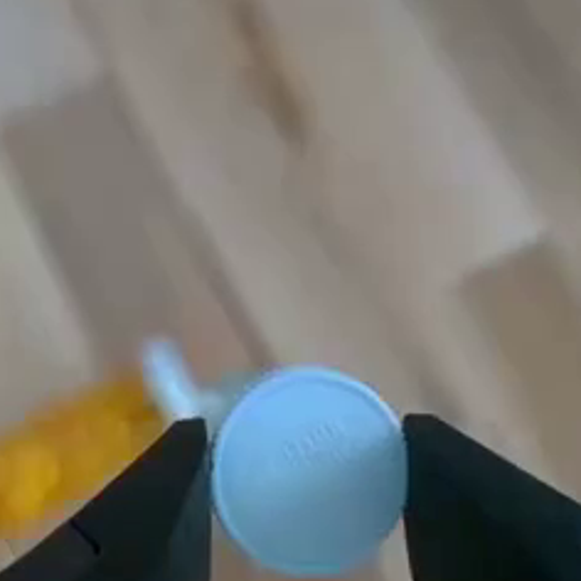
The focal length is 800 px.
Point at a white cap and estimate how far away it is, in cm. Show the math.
Position in the image: (311, 449)
Endpoints: (308, 368), (308, 574)
Size in pixels = 574 − 368 = 206 px
Real size ≈ 2.6 cm
Distance = focal length × real size / size in pixels = 800 × 2.6 / 206 = 10.1 cm
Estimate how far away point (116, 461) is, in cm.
20.4
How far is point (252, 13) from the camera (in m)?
0.241
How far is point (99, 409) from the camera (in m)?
0.204
